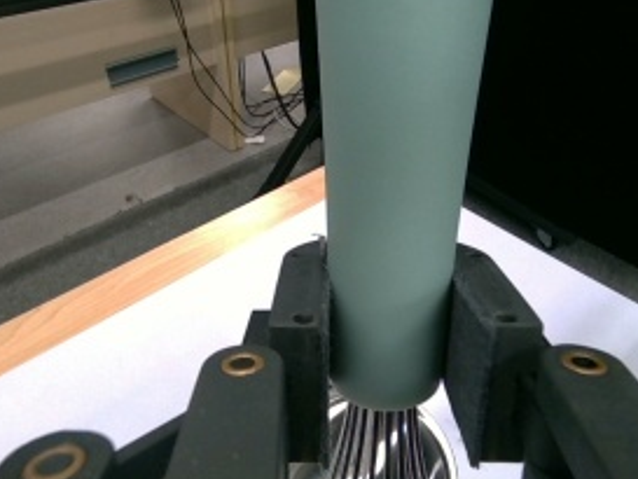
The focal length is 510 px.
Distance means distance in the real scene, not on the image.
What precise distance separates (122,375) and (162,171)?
1361 mm

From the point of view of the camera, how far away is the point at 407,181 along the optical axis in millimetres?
79

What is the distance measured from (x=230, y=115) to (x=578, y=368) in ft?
5.600

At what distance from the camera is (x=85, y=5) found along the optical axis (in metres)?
1.248

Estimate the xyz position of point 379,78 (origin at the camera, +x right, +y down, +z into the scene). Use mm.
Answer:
(9, -23, 72)

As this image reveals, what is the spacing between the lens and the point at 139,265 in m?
0.535

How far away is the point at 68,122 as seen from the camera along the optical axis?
1.920 metres

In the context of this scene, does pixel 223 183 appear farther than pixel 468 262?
Yes

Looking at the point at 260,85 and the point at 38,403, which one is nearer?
the point at 38,403

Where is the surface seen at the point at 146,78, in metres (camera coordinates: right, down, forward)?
(-0.485, -0.452, 1.447)

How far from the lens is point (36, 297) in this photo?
128.9 centimetres

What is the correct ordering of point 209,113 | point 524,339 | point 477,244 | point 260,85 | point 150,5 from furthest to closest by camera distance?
point 260,85, point 209,113, point 150,5, point 477,244, point 524,339

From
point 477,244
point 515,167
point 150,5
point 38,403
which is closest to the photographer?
point 38,403

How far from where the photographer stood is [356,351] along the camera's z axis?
93 mm

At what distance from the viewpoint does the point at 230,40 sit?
153.4 centimetres

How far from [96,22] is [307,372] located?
1.440 m

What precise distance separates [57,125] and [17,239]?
63.7 cm

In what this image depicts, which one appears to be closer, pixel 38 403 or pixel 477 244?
pixel 38 403

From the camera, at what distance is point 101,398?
0.403m

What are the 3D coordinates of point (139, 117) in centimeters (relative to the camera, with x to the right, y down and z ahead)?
(-67.9, -45.9, 194.6)

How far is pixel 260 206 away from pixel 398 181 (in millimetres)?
536

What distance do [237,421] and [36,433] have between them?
400 mm

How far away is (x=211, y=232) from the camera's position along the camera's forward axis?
0.572 meters
